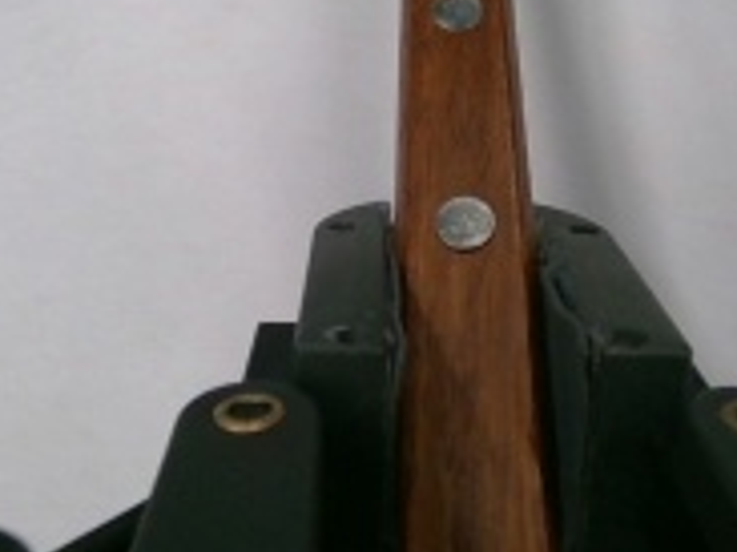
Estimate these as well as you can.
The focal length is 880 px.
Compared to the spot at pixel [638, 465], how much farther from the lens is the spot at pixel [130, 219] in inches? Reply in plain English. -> The range offset of the spot at pixel [130, 219] beyond the spot at pixel [638, 465] is 3.1 in.
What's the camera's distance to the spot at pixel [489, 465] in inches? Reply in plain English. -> The camera sees the spot at pixel [489, 465] at a depth of 3.0 in.
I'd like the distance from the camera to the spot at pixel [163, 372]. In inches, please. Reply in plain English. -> By my estimate, the spot at pixel [163, 372] is 5.6 in from the camera.
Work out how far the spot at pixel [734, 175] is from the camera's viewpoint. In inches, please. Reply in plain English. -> The z-distance from the camera to the spot at pixel [734, 175] is 5.6 in.
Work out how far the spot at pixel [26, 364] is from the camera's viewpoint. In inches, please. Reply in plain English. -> In camera coordinates, the spot at pixel [26, 364] has a depth of 5.7 in.
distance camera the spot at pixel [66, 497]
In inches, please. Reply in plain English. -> In this image, the depth of the spot at pixel [66, 497] is roughly 5.4 in.
